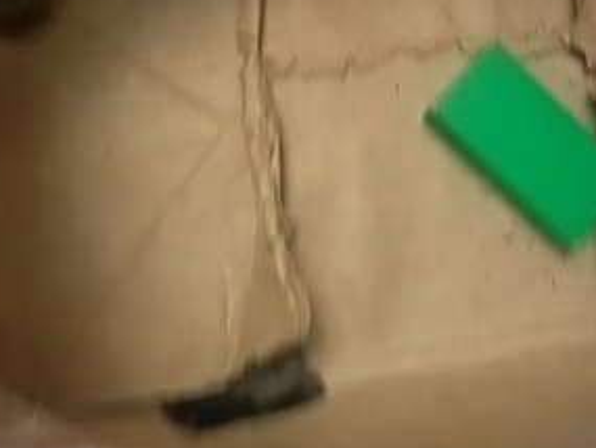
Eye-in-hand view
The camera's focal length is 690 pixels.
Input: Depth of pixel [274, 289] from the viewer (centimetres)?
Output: 22.8
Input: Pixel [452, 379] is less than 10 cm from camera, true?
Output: No
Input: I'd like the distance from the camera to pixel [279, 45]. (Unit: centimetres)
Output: 23.6
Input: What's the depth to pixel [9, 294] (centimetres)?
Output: 22.9
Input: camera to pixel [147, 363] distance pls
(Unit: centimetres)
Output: 22.6
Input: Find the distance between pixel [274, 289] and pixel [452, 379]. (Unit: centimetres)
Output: 6.5
